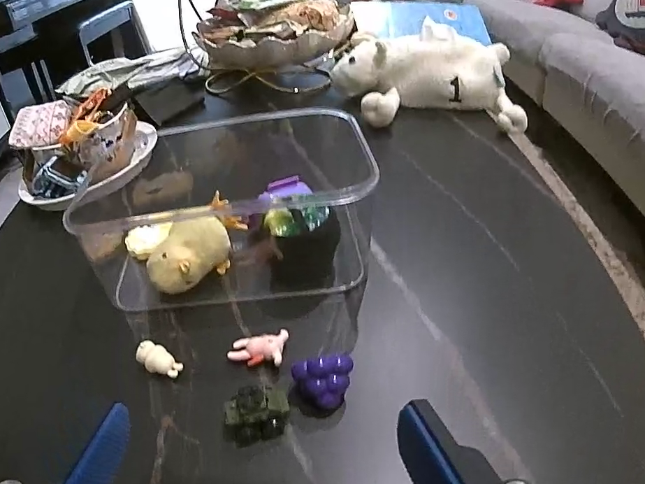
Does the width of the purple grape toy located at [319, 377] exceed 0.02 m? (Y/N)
Y.

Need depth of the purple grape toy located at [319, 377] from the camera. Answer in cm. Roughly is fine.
26 cm.

